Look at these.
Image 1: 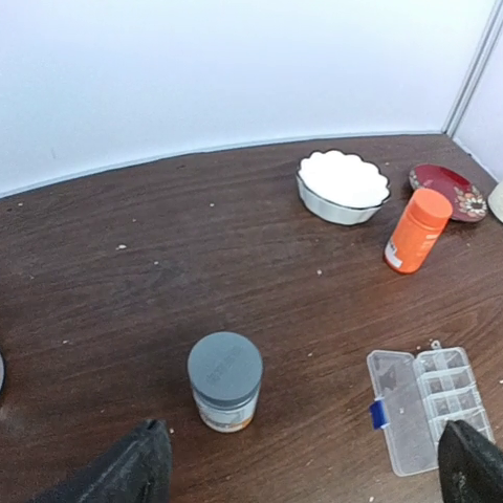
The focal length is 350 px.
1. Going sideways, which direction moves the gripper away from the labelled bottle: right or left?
left
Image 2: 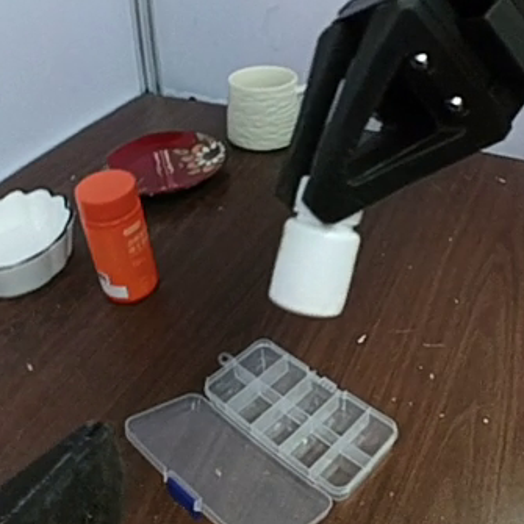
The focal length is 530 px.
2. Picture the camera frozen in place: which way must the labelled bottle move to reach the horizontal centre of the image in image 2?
right
